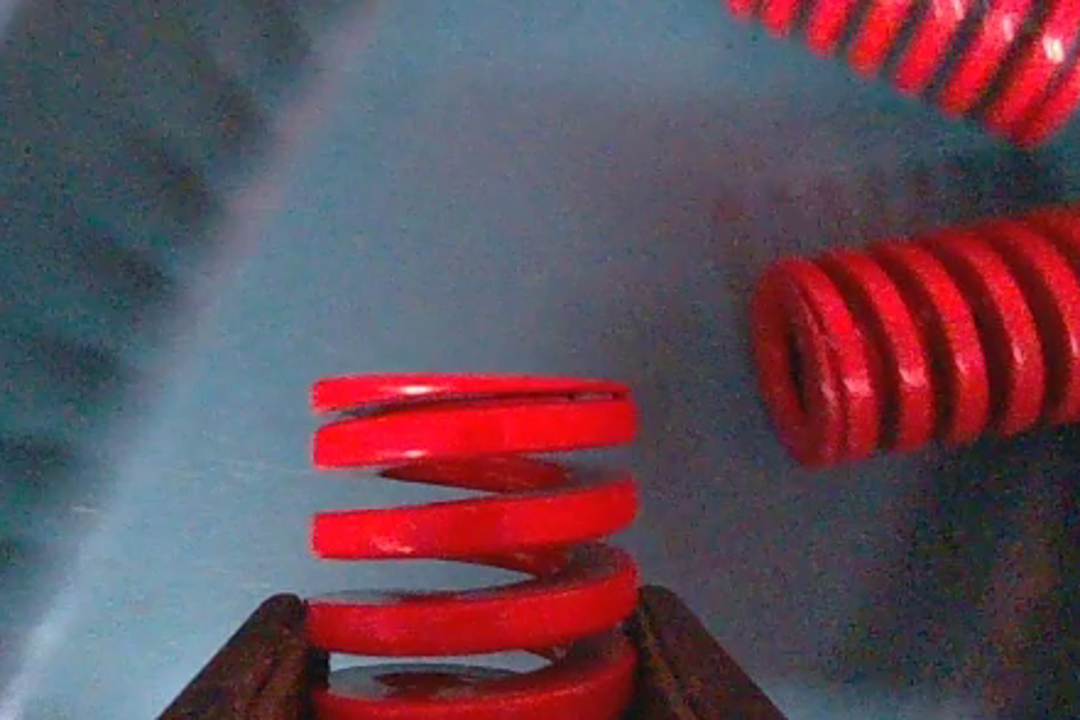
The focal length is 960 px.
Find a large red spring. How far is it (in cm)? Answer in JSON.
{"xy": [1054, 314], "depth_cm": 12.1}
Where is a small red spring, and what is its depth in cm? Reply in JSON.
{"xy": [1027, 6], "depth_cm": 13.2}
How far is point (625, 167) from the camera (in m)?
0.158
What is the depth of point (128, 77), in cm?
12.5
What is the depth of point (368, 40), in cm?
16.5
